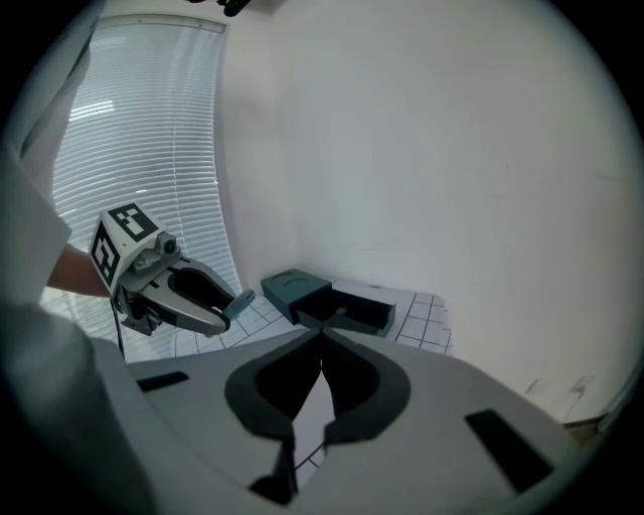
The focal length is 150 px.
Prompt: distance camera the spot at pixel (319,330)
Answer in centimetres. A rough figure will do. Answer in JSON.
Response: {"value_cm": 10}

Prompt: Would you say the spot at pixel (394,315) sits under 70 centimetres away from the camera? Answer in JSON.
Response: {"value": true}

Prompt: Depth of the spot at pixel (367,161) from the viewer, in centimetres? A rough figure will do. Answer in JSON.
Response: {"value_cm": 40}

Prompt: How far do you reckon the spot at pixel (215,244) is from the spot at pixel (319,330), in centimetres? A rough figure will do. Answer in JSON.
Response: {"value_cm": 56}

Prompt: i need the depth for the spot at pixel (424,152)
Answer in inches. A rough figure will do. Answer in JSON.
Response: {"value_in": 12}

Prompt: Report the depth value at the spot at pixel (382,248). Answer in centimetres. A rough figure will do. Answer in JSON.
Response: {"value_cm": 45}

